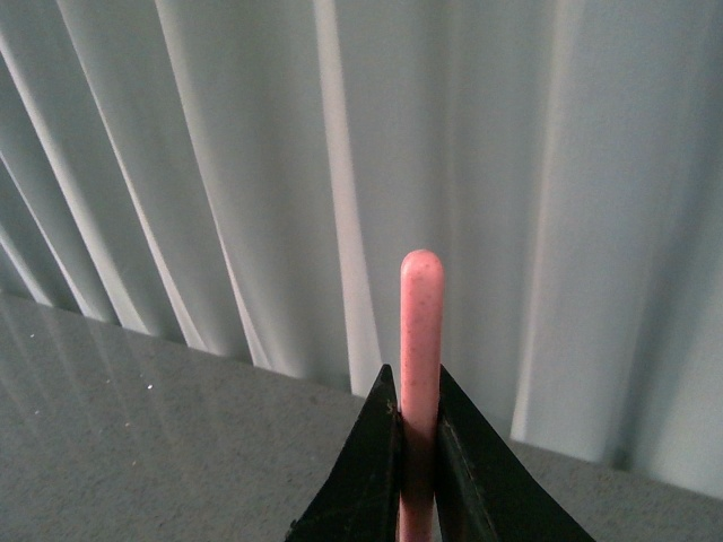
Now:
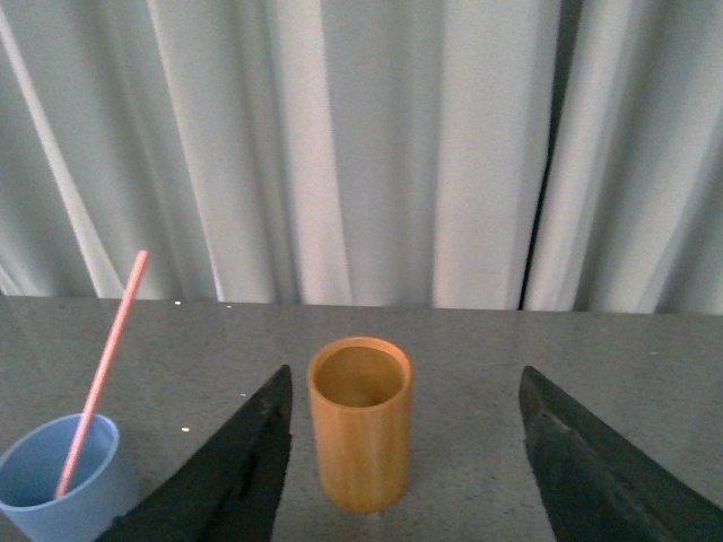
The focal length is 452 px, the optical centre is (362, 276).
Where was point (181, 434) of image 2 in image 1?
out of view
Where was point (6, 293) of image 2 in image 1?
[259, 368]
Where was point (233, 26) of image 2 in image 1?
[687, 48]
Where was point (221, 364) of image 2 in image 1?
out of view
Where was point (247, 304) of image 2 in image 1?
[568, 457]
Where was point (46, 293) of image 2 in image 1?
[299, 376]
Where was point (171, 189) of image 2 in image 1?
[476, 280]
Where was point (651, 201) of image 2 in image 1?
out of view
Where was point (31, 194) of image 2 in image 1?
[304, 272]
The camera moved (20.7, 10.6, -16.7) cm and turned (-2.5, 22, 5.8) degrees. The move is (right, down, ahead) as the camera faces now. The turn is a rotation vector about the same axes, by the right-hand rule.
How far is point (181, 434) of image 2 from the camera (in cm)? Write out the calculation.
Match in image 1: out of view, so can't triangulate
Estimated depth ≈ 46.1 cm
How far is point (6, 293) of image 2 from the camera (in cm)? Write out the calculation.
Match in image 1: (259, 368)
Lens distortion: small
Without the rotation = (259, 368) rotated by (2.5, -22, -5.8) degrees = (62, 384)
Parallax in y = 384 - 293 = 91 px
Pixels from centre = 384 - 276 = 108 px
Depth = (focal length × move down - pixels from centre × move ahead) / parallax = (452 × 10.6 - 108 × (-16.7)) / 91 = (4791.2 - (-1803.6)) / 91 = 6594.8 / 91 = 72.5 cm
